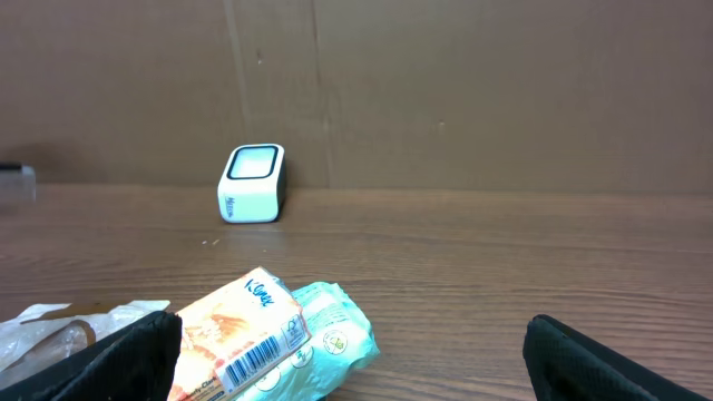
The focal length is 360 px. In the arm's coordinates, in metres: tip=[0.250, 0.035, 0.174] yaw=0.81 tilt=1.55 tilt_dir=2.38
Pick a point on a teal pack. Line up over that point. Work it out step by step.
Teal pack: at (340, 351)
Going straight down, the gripper lands: below the image
Gap right in the image ≈ -0.011 m
Gap up in the image ≈ 0.064 m
Image right, in the arm's axes = (cos(yaw), sin(yaw)) = (cos(0.81), sin(0.81)) = (0.689, 0.724)
Image up, in the arm's axes = (-sin(yaw), cos(yaw)) = (-0.724, 0.689)
Move = gap right × image right + gap up × image up = -0.011 × (0.689, 0.724) + 0.064 × (-0.724, 0.689) = (-0.054, 0.036) m
New position = tip + move = (0.250, 0.035) + (-0.054, 0.036) = (0.196, 0.071) m
Length of the move = √((-0.054)² + 0.036²) = 0.065 m
Lined up before moving (within 0.02 m)? 0.065 ≥ 0.02, so no
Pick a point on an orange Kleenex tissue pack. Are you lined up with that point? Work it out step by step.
Orange Kleenex tissue pack: at (246, 332)
Going straight down, the gripper lands: below the image
Gap right in the image ≈ -0.055 m
Gap up in the image ≈ 0.059 m
Image right, in the arm's axes = (cos(yaw), sin(yaw)) = (cos(0.81), sin(0.81)) = (0.689, 0.724)
Image up, in the arm's axes = (-sin(yaw), cos(yaw)) = (-0.724, 0.689)
Move = gap right × image right + gap up × image up = -0.055 × (0.689, 0.724) + 0.059 × (-0.724, 0.689) = (-0.081, 0.001) m
New position = tip + move = (0.250, 0.035) + (-0.081, 0.001) = (0.169, 0.036) m
Length of the move = √((-0.081)² + 0.001²) = 0.081 m
Lined up (within 0.02 m)? 0.081 ≥ 0.02, so no
